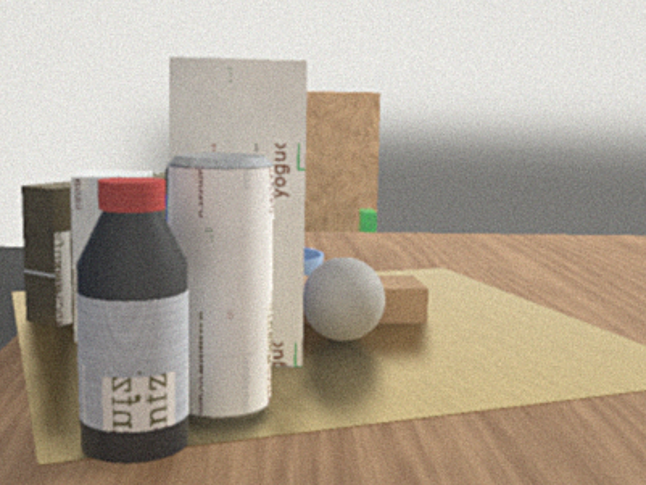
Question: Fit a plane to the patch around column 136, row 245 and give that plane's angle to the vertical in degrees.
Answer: 26°.

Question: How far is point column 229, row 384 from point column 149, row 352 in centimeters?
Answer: 6.3 cm.

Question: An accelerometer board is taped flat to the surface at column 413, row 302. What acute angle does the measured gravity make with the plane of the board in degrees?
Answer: 0°.

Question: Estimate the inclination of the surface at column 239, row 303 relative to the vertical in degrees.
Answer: 0°.

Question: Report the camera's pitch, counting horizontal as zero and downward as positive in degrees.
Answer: 9°.

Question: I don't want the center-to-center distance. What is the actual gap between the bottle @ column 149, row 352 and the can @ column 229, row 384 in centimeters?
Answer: 0.9 cm.

